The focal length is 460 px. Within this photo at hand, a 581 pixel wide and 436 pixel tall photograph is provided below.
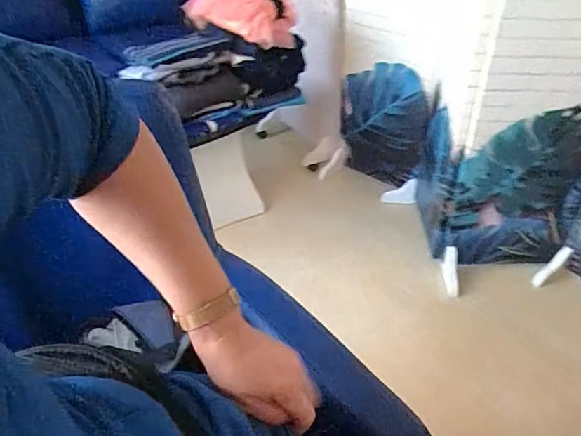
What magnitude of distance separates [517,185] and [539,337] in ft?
1.479

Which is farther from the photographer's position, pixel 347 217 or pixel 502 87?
pixel 347 217

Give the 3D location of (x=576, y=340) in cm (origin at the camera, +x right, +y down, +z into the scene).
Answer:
(81.7, 34.9, 122.3)

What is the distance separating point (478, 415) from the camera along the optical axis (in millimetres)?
1113

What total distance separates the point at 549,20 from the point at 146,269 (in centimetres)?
114.9

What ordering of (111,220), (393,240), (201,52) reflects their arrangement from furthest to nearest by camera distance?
1. (393,240)
2. (201,52)
3. (111,220)

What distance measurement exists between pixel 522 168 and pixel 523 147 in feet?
0.223

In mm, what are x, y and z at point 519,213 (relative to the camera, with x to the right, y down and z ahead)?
(715, -12, 1376)

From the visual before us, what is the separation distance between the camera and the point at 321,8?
5.697 feet

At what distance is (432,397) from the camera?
45.92 inches

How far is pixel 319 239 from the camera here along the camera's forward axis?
63.49 inches

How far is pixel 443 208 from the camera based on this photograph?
1.431 meters

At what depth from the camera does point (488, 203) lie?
1366mm

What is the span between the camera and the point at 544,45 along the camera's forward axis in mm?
1124

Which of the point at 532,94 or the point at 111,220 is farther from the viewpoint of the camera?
the point at 532,94

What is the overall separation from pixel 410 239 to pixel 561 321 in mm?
544

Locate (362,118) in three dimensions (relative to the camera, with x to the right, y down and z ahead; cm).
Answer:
(29.6, -39.9, 187.2)

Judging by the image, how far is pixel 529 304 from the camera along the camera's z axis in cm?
135.5

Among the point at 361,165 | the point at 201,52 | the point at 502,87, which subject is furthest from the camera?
the point at 361,165

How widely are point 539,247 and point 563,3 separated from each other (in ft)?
2.346

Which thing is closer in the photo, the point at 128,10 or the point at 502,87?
the point at 502,87

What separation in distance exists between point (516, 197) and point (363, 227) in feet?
1.708

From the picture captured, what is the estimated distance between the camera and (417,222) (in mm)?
1623
